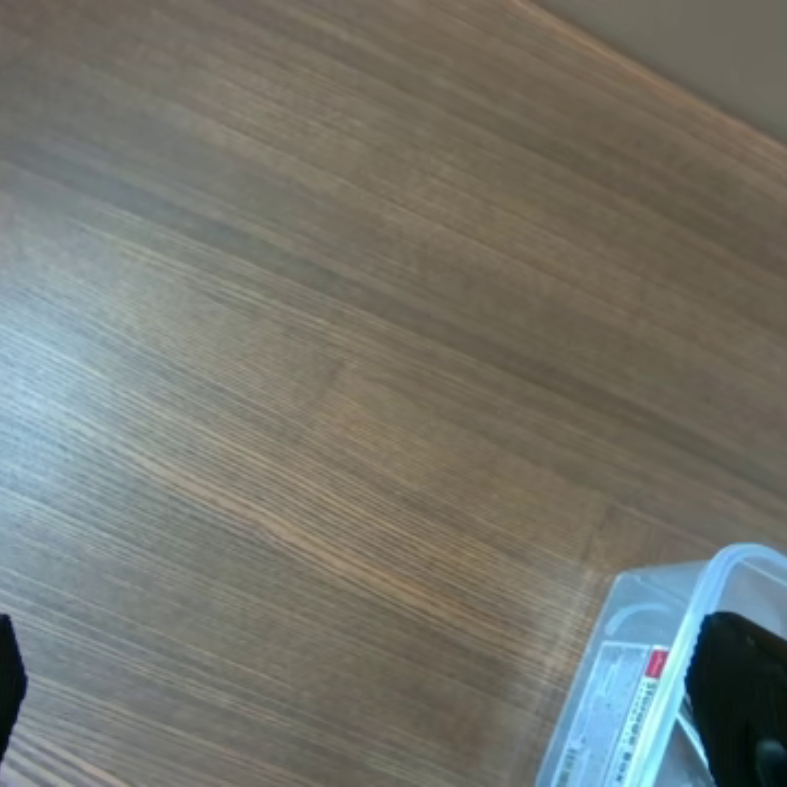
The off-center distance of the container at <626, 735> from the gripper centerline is 4 in to the right.
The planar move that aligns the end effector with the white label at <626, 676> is 5 in to the right and 7 in down.
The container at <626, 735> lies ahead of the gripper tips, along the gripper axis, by 5 in.
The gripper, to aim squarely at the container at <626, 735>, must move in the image down.
